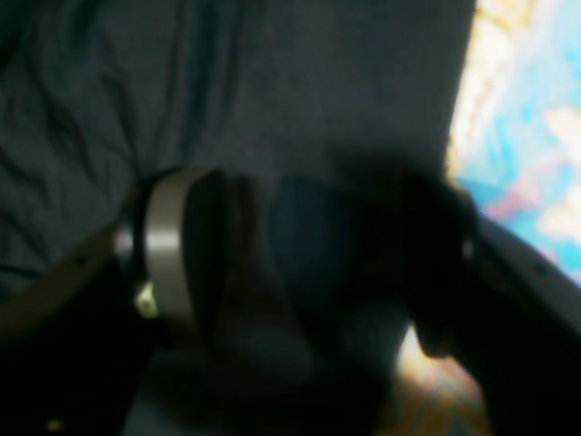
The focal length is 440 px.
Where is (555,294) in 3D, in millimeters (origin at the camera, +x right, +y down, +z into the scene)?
(41, 12, 66)

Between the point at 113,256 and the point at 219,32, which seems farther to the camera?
the point at 219,32

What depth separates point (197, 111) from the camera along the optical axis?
133mm

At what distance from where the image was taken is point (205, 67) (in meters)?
0.130

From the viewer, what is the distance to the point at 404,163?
0.103 meters

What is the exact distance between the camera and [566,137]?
9.5 centimetres

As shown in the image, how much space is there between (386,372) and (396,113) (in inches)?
2.53

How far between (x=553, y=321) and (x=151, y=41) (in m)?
0.135

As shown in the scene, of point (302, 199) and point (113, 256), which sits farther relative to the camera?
point (302, 199)

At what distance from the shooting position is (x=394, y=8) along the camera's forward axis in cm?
10.2

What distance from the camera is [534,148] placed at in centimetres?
9.8

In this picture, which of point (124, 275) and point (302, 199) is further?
point (302, 199)

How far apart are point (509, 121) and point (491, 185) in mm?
15

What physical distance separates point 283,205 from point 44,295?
0.062 metres

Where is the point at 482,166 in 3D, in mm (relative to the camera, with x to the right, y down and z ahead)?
(47, -13, 104)

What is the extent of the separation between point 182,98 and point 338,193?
0.194 ft

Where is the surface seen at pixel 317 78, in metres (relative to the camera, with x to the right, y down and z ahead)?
(0.007, -0.036, 0.112)

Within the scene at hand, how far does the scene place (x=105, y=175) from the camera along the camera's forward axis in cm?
15.6

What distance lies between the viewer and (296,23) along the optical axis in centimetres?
11.4

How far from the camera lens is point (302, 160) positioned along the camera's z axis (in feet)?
0.377

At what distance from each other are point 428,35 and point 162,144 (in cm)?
8.5
